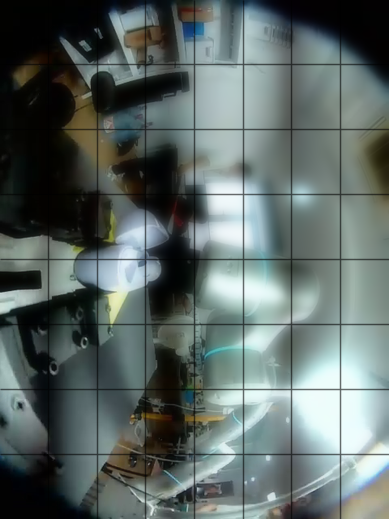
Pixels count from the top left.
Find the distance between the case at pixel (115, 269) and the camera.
0.09 m.
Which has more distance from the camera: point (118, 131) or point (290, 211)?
Point (290, 211).
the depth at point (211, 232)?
3.01 m.
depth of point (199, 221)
1.84 m.
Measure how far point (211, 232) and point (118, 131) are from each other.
2.26 m.
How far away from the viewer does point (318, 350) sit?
1.80 m.
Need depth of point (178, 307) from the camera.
2.31 m.
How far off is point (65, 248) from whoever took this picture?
0.22 m.
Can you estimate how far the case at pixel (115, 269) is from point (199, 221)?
1.82 m.
